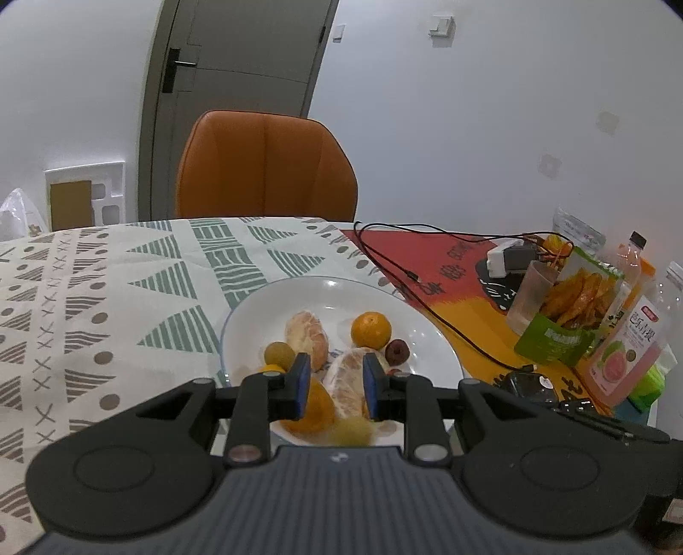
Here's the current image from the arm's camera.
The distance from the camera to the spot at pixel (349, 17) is 46.0 inches.
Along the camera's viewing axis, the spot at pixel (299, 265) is 16.3 inches out.
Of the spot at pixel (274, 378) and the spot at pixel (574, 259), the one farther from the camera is the spot at pixel (574, 259).
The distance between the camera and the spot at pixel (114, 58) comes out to 35.1 inches.
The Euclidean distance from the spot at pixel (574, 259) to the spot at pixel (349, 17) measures 62.3 inches.
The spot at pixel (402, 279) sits 18.4 inches from the camera.
